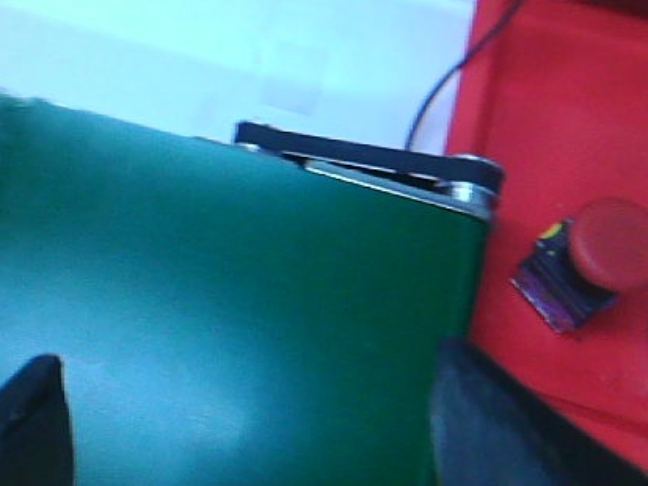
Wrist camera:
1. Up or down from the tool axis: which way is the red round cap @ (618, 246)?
down
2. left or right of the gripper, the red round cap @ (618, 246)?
right
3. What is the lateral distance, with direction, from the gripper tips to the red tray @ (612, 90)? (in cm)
18.9 right
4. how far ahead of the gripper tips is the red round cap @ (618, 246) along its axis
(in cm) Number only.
17.2
